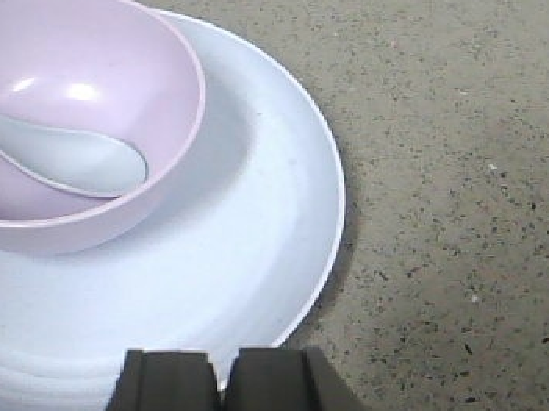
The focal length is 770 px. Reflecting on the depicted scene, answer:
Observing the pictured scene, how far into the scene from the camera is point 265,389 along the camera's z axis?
0.336ft

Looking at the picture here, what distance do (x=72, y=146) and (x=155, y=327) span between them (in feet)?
0.317

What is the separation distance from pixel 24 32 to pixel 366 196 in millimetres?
179

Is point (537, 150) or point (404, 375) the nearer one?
point (404, 375)

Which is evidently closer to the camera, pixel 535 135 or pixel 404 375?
pixel 404 375

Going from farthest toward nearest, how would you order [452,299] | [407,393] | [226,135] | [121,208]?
[226,135] → [452,299] → [407,393] → [121,208]

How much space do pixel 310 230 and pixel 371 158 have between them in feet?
0.219

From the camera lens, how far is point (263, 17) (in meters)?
0.440

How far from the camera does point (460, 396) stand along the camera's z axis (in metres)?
0.317

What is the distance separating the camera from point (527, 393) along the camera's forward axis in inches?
12.63

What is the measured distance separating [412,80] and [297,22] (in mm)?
73

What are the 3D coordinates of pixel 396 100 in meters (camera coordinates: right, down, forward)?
(0.063, -0.055, 0.409)

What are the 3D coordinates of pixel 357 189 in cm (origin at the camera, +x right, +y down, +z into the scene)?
(3.9, -0.8, 37.3)

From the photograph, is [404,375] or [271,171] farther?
[271,171]

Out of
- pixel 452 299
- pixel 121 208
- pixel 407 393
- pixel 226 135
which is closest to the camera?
pixel 121 208

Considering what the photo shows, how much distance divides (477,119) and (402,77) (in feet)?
0.149

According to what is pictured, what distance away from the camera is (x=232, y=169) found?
36.5 cm

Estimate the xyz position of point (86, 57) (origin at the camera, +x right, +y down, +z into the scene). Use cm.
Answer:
(-9.0, -7.1, 36.4)

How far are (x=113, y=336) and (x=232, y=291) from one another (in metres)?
0.053

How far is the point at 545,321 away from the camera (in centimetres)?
34.1

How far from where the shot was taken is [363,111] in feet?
1.322

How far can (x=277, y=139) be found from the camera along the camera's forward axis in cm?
37.2

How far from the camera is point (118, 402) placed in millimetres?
95
